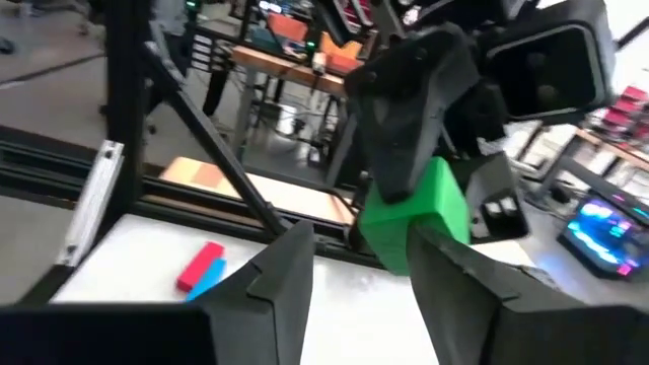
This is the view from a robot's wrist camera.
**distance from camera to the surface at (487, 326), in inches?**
2.4 inches.

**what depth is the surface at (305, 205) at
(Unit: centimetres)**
That's 62.3 centimetres.

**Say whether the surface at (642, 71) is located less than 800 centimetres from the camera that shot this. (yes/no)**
Yes.

